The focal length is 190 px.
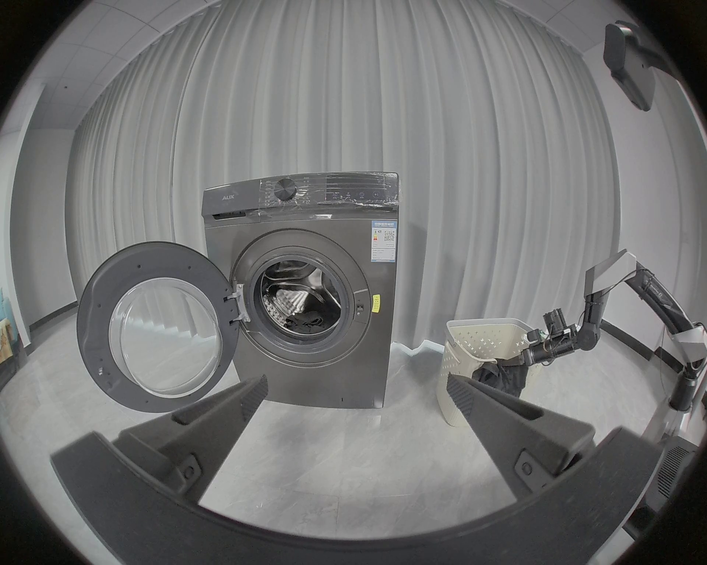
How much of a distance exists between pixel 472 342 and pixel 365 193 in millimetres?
730

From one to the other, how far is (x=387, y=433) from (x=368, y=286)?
1.826 ft

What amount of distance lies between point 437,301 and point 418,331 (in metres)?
0.207

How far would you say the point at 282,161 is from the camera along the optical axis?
34.43 inches

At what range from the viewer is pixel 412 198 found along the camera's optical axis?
880 millimetres

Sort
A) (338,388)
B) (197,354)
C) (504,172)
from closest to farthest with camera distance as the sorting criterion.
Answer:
(338,388) < (504,172) < (197,354)

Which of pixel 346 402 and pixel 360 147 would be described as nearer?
pixel 346 402

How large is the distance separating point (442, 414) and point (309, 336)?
628 millimetres

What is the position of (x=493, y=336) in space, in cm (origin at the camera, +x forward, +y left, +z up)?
(70.2, -61.1, -23.9)

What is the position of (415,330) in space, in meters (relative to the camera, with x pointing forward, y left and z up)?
(1.036, -0.352, -0.274)

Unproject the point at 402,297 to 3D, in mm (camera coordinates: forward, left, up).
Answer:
(1030, -271, -88)

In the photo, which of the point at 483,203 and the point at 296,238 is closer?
the point at 296,238

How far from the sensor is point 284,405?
2.283ft

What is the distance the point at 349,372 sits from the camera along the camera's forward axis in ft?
2.059

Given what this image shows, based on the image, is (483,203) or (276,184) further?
(483,203)

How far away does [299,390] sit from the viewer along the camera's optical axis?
26.12 inches

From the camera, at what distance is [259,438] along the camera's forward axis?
21.01 inches

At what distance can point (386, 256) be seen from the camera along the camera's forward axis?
51.1cm

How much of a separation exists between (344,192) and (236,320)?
0.507m

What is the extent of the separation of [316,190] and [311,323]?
49.5cm

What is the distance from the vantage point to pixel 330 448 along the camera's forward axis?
529 millimetres

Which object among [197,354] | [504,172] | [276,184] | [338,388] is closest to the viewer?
[276,184]

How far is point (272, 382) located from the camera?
660mm
